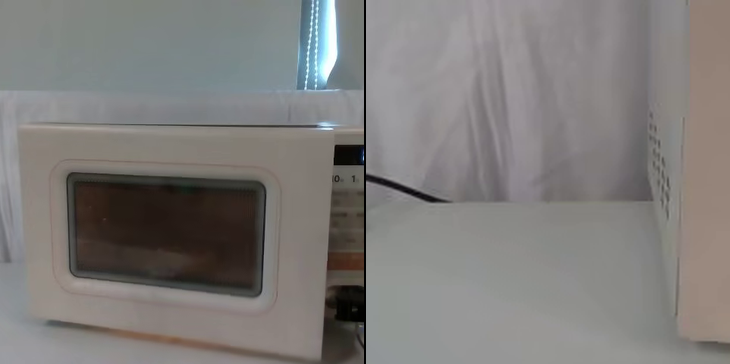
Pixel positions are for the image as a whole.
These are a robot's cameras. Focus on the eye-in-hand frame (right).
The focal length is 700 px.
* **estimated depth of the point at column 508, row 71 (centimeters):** 67
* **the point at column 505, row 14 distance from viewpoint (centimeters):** 65
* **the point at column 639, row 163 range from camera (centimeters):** 68
